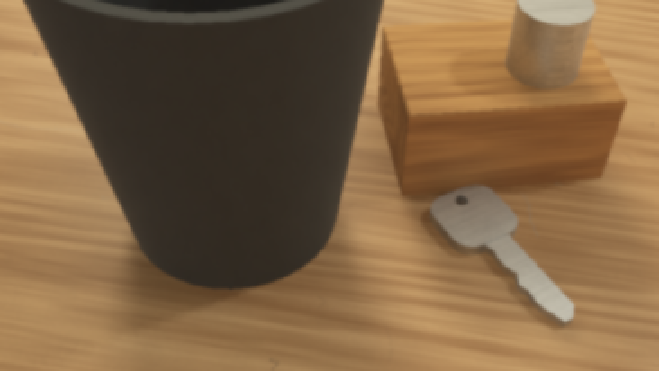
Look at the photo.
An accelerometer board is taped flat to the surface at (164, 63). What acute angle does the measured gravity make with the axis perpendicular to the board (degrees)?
82

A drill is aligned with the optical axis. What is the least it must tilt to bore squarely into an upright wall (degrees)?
44

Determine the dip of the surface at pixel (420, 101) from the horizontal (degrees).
0

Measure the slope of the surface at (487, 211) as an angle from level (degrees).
0

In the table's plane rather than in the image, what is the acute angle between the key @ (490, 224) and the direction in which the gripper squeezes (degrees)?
58

